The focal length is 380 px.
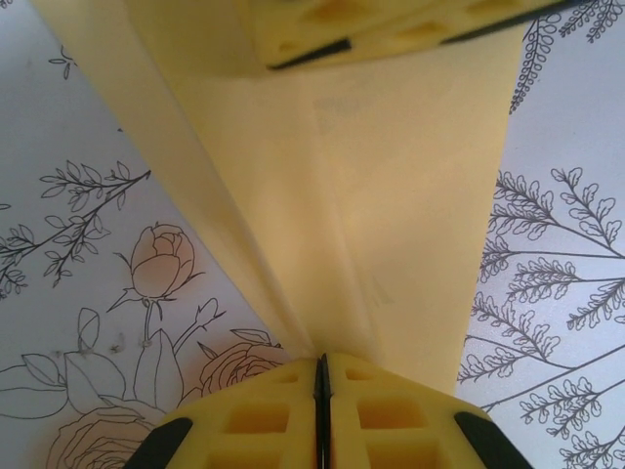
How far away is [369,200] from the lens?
93 millimetres

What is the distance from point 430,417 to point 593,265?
6.2 cm

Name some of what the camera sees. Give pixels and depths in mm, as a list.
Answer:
- paper [391, 214]: 93 mm

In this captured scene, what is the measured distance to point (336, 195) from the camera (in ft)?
0.303

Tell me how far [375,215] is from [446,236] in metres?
0.018

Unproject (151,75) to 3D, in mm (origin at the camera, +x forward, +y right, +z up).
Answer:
(93, -40, 39)

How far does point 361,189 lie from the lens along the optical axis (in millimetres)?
92

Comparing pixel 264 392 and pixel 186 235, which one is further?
pixel 186 235

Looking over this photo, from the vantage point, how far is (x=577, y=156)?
0.301 ft

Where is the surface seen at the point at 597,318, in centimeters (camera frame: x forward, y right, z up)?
(9.2, 6.9, -2.0)

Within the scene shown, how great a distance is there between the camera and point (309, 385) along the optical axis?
7.5 centimetres

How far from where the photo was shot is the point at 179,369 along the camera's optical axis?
95 mm

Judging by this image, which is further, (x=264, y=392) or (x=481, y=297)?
(x=481, y=297)

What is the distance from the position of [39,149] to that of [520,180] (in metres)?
0.120

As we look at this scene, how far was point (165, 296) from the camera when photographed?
95 millimetres

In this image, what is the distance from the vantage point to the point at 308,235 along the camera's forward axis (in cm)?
9.3

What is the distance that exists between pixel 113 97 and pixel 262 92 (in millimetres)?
38

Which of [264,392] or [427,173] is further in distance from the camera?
[427,173]
